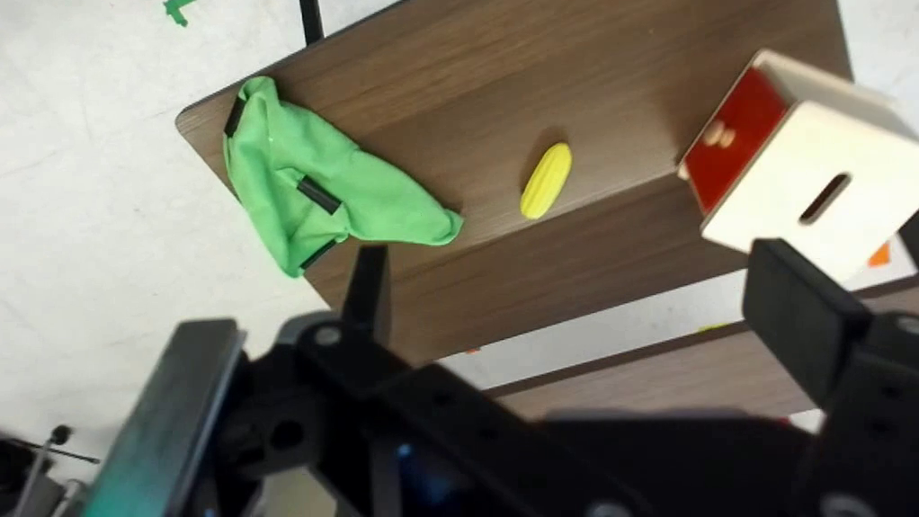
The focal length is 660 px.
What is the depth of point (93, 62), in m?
1.40
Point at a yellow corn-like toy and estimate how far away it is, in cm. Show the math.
Pixel: (547, 182)
Edge pixels: (528, 218), (565, 143)
Apparent size = √((565 − 528)² + (218 − 143)²) = 84 px
True size ≈ 8.7 cm
Depth = focal length × true size ÷ apparent size = 660 × 8.7 ÷ 84 = 68.4 cm
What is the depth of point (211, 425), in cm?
9.2
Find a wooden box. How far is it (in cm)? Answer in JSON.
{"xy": [839, 179], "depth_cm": 51.5}
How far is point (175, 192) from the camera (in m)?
1.57
